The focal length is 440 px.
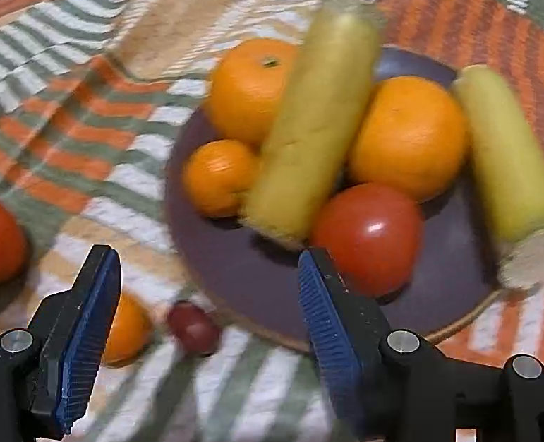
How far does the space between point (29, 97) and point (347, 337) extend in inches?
11.43

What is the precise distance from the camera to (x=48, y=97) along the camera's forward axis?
270mm

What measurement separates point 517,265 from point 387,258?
0.182 ft

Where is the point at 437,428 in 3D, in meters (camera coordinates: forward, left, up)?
(0.062, -0.028, -0.034)

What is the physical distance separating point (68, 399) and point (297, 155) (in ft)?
0.429

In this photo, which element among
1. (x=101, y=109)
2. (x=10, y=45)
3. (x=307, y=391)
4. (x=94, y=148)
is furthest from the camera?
(x=10, y=45)

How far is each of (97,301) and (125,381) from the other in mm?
102

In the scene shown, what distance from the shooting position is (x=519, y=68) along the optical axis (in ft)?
0.933

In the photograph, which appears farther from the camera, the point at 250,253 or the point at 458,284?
the point at 250,253

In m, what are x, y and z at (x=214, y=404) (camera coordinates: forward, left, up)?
(0.168, 0.021, -0.076)

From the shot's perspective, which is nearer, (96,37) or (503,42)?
(503,42)

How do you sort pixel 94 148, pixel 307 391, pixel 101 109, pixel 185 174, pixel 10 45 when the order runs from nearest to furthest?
pixel 307 391 → pixel 185 174 → pixel 94 148 → pixel 101 109 → pixel 10 45

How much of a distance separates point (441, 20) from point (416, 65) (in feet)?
0.294

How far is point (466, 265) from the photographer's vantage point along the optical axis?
188 millimetres

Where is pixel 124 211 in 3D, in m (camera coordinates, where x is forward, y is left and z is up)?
(0.222, 0.078, 0.004)

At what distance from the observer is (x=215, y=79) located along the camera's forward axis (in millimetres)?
215

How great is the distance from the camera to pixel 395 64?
24.6 cm

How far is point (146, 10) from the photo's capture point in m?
0.294

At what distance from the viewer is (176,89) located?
0.267m

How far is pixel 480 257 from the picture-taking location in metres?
0.187

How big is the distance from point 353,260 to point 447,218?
0.071m

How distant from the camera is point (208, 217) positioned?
8.65 inches

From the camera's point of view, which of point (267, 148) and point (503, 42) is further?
point (503, 42)
